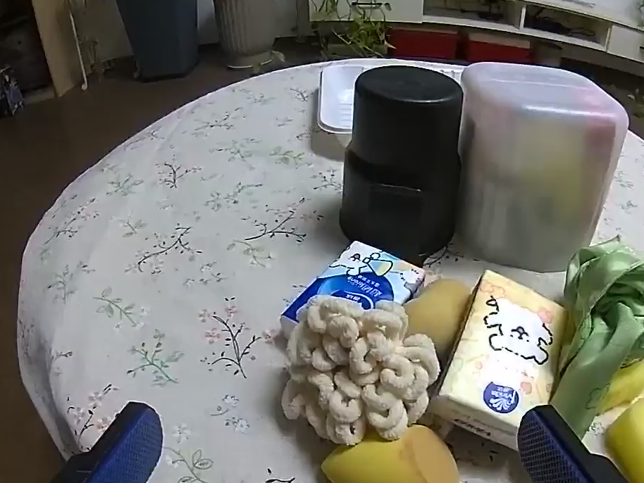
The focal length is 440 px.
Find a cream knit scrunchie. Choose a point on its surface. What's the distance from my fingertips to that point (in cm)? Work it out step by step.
Where the fingertips would meet: at (336, 398), depth ≈ 13.1 cm
Cream knit scrunchie: at (359, 378), depth ≈ 18.2 cm
Ahead = object depth - fingertip depth = 18.2 - 13.1 = 5.1 cm
Right of the fingertips ≈ 1.0 cm
Down from the fingertips ≈ 0.5 cm
Straight-line distance = √(ahead² + right² + down²) = √(5.1² + 1.0² + 0.5²) = 5.2 cm
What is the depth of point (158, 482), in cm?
19.1
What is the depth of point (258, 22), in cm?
166.9
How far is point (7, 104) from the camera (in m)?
1.752
